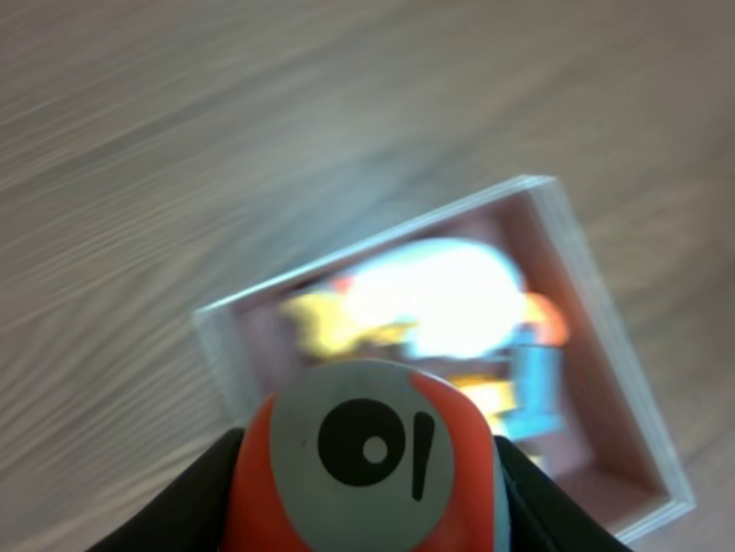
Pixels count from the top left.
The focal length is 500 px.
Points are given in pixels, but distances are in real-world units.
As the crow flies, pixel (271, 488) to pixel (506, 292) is 235 mm.
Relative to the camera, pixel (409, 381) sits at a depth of 81 mm.
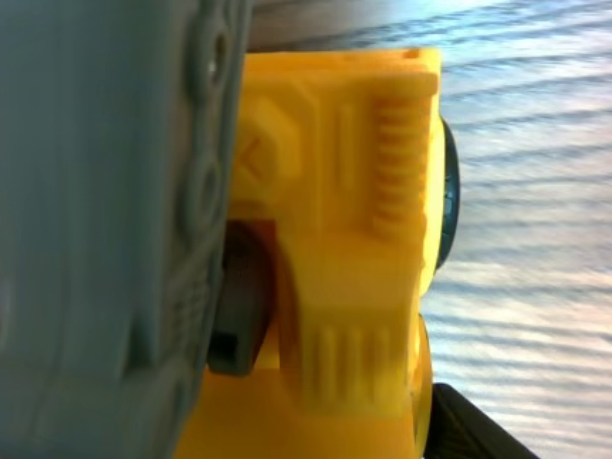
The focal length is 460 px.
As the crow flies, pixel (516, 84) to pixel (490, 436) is 72 mm.
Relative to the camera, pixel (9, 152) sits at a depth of 36 mm.
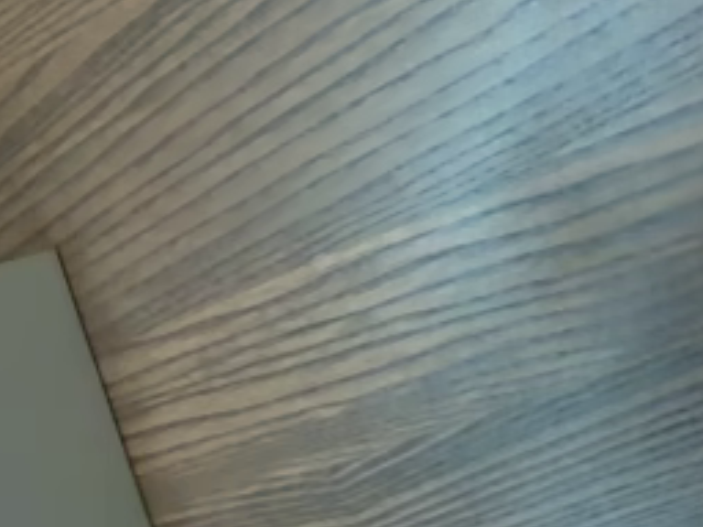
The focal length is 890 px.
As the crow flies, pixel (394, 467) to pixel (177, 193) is 130 mm.
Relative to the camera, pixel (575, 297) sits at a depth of 300 mm.
